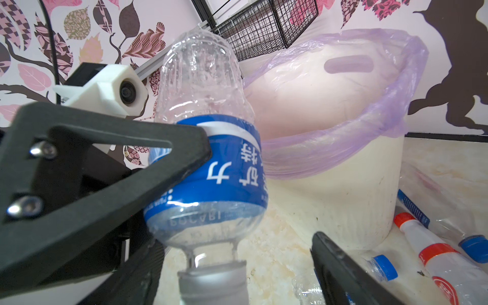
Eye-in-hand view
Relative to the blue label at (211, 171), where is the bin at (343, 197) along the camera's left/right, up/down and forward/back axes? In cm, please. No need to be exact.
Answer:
right: 14 / down: 5 / forward: 14
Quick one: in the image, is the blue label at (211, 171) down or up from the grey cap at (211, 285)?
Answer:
up
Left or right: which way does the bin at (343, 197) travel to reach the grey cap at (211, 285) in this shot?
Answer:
left
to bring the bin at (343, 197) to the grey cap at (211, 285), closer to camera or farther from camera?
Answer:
closer
